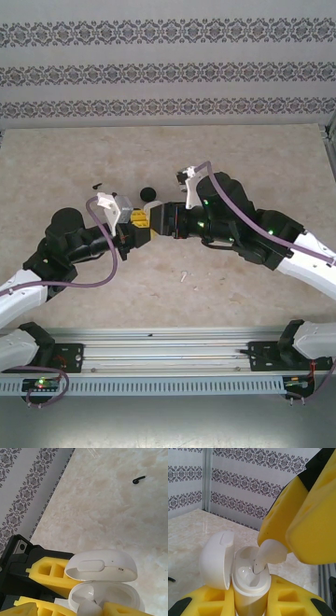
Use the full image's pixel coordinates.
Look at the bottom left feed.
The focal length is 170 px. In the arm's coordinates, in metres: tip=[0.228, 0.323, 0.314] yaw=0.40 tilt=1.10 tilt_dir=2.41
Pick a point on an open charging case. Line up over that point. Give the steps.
Open charging case: at (121, 597)
Going straight down, the gripper lands at: (78, 612)
Gap right in the image ~ 0.020 m
Gap up in the image ~ 0.008 m
Image right, in the arm's axes = (cos(yaw), sin(yaw)) = (cos(0.40), sin(0.40)) = (0.921, 0.389)
Image up, in the arm's axes = (-sin(yaw), cos(yaw)) = (-0.389, 0.921)
Move = gap right * image right + gap up * image up = 0.020 * (0.921, 0.389) + 0.008 * (-0.389, 0.921) = (0.015, 0.015) m
New position = tip + move = (0.228, 0.323) + (0.015, 0.015) = (0.243, 0.338) m
Distance to move = sqrt(0.015**2 + 0.015**2) = 0.021 m
Lined up before moving (within 0.02 m)? 0.021 >= 0.02, so no
